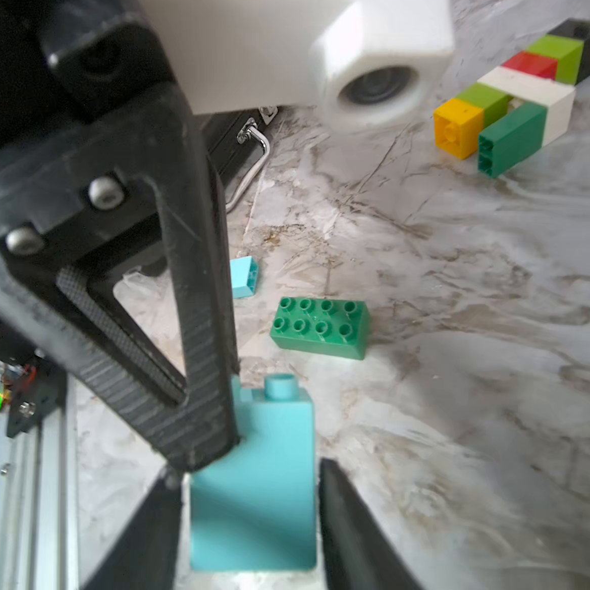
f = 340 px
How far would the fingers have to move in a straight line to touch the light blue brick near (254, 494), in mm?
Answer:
13
